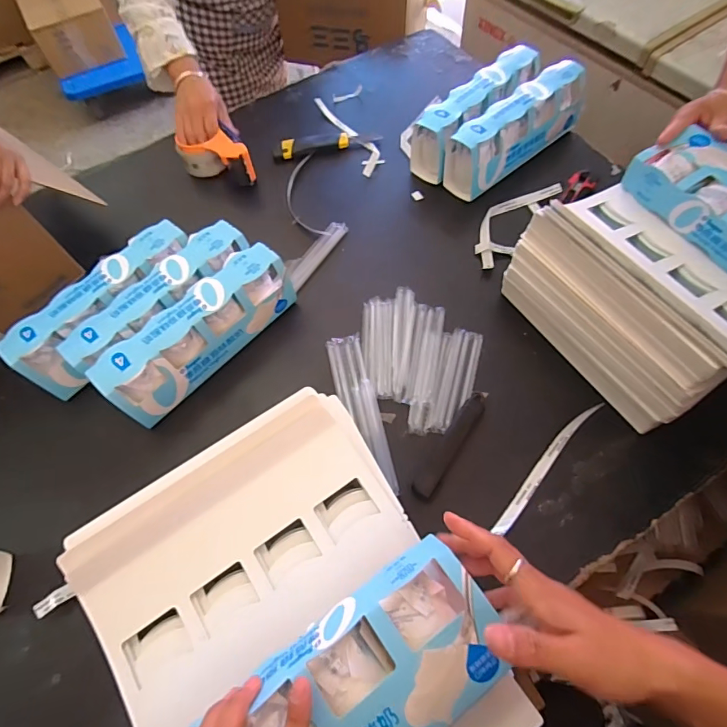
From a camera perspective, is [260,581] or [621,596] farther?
[621,596]

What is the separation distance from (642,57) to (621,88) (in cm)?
7.2

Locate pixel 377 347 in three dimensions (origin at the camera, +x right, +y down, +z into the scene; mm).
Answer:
(19, -22, 618)

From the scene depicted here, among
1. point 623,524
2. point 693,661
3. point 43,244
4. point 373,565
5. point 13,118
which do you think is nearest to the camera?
point 693,661

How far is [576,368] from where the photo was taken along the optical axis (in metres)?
0.59

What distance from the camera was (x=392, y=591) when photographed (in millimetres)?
331

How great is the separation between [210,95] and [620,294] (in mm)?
712

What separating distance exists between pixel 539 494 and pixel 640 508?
0.366ft

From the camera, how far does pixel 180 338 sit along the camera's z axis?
54.5 cm

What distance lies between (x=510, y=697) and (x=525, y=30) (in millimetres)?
1338

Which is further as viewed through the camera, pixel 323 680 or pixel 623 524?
pixel 623 524

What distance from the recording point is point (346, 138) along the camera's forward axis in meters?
0.80

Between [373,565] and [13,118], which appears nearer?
[373,565]

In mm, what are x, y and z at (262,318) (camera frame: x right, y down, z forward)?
(-142, -63, 626)

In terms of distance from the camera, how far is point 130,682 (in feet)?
1.21

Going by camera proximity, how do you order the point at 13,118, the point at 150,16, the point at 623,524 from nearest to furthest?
the point at 623,524 → the point at 150,16 → the point at 13,118

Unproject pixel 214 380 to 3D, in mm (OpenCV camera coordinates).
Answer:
(-206, 23, 616)

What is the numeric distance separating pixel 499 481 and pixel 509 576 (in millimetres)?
228

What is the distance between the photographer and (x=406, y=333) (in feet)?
2.03

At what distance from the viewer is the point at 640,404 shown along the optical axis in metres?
0.52

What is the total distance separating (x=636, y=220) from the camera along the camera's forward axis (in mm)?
567

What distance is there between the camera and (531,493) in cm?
52.4

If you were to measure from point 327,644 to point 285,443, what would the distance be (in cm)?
17.7
